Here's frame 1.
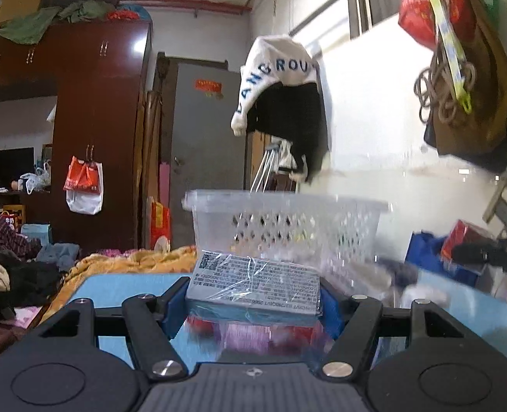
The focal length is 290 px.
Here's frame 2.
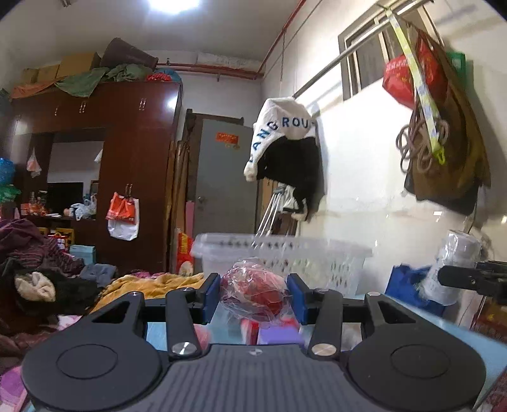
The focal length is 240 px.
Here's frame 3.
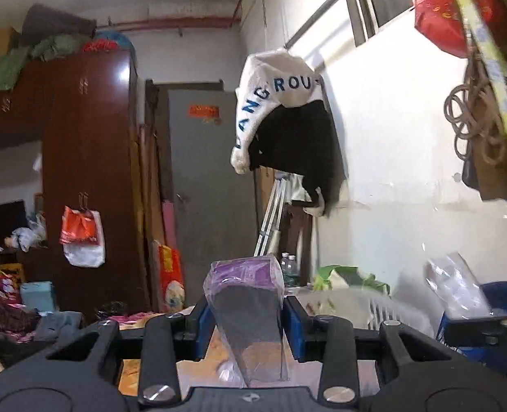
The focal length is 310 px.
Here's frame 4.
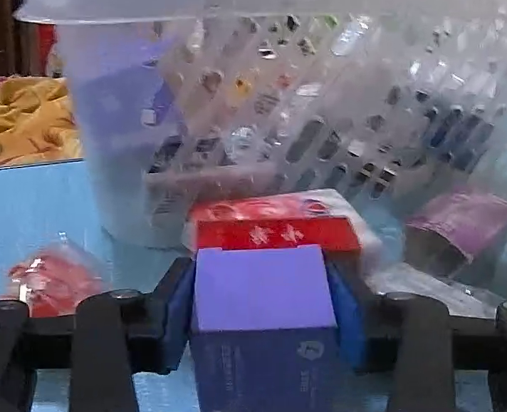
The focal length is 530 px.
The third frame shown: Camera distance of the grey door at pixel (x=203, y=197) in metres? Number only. 2.69
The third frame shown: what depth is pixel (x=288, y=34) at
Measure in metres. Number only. 1.79
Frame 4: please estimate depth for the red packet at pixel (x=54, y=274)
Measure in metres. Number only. 0.18
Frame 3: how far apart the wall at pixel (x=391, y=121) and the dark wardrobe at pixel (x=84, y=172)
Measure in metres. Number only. 2.12
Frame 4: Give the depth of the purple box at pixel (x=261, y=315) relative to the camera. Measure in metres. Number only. 0.12
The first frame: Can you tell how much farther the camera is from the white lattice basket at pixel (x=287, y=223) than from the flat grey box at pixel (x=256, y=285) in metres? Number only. 0.22
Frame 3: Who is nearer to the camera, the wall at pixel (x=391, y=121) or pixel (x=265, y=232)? wall at pixel (x=391, y=121)
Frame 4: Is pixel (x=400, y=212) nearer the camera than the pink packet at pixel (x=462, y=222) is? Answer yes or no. No
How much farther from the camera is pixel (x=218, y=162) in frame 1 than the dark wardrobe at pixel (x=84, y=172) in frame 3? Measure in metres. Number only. 0.71
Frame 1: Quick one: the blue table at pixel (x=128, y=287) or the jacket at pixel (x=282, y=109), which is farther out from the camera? jacket
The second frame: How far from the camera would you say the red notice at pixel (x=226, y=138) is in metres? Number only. 2.73
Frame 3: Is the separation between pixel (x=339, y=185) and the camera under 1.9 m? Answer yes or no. Yes
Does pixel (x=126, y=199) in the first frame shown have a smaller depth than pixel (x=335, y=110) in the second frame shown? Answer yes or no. No
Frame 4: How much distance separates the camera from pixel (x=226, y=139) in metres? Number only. 0.23
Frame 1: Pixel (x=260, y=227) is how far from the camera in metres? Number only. 0.33
